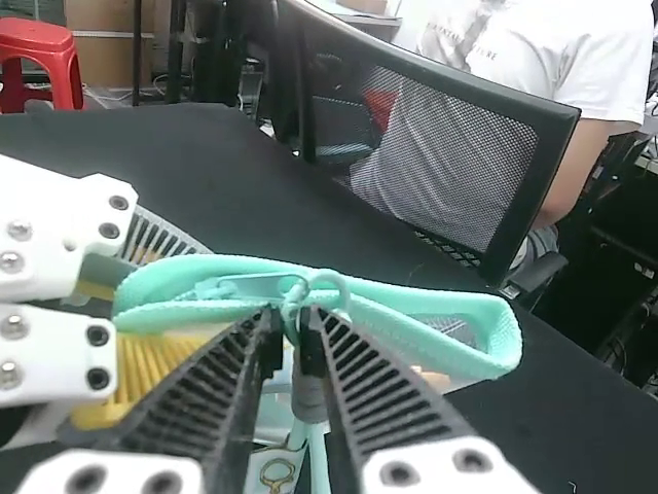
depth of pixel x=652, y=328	1413 mm
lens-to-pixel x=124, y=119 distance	622 mm
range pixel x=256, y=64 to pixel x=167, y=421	2128 mm
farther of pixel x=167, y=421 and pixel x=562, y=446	pixel x=562, y=446
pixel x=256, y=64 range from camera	2037 mm
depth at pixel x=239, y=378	96 mm
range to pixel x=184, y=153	583 mm
